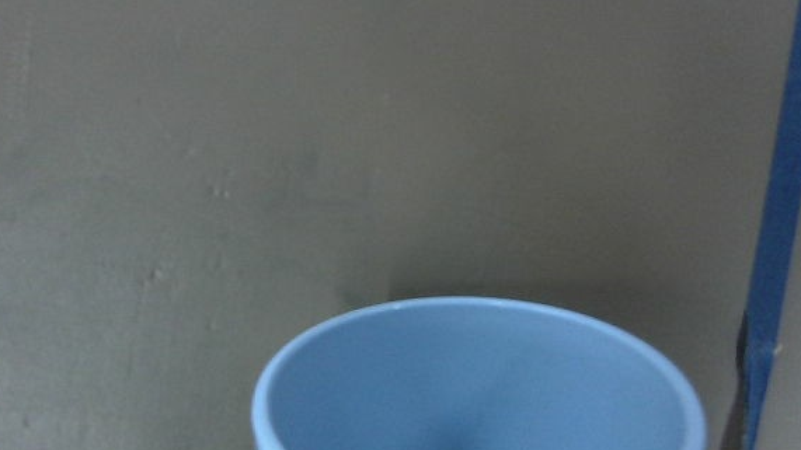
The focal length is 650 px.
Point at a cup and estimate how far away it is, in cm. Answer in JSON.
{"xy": [429, 426], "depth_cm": 15.8}
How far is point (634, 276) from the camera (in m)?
0.170
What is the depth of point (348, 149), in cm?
16.3
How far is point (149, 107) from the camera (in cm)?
15.9
